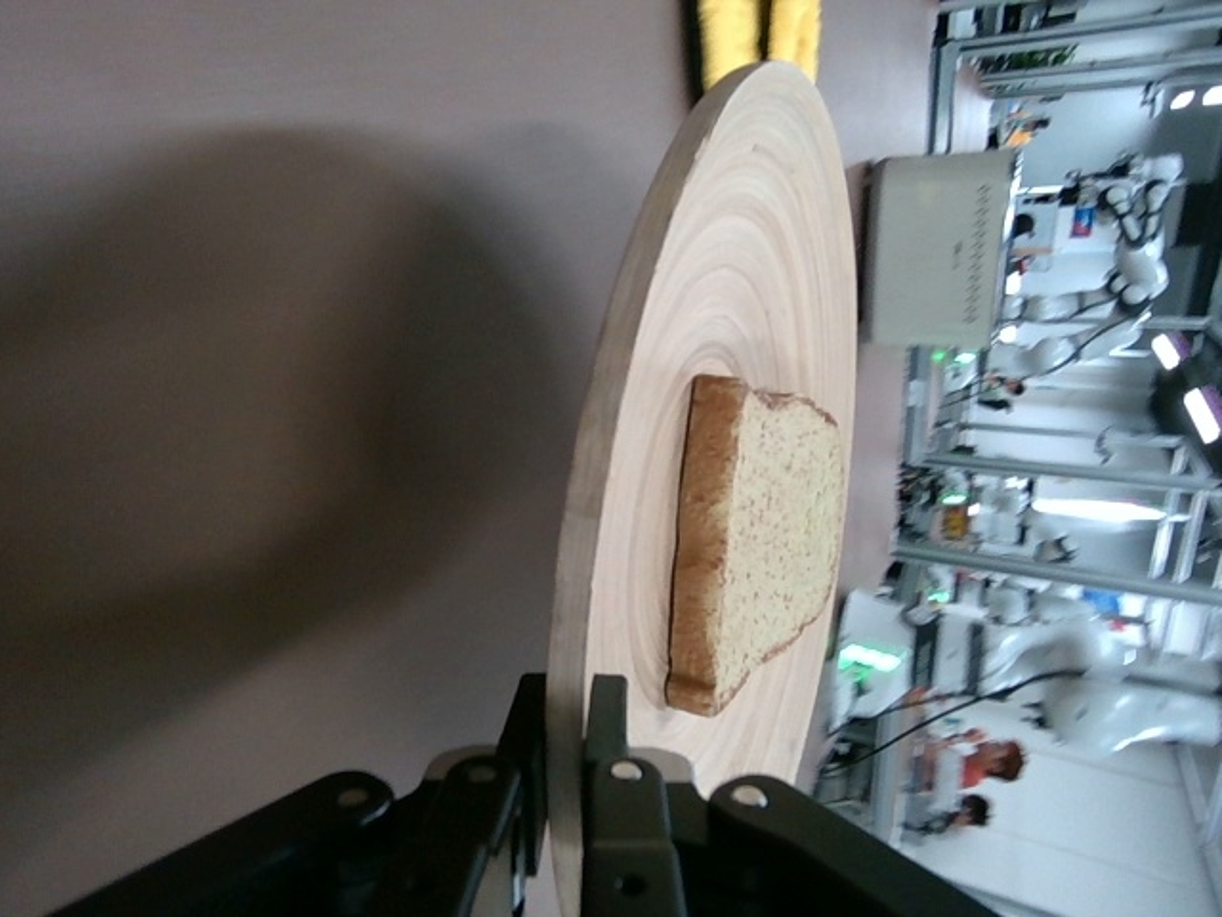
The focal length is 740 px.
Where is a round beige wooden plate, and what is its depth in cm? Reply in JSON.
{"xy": [736, 285], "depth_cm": 25.3}
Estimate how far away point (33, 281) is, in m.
0.148
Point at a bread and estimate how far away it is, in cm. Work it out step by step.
Pixel: (760, 486)
Endpoints: (743, 682), (772, 393)
Apparent span = √((772 - 743)² + (682 - 393)²) = 290 px
Real span ≈ 10.3 cm
Depth = focal length × real span / apparent span = 740 × 10.3 / 290 = 26.3 cm
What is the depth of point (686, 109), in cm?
43.1
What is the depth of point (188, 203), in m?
0.175
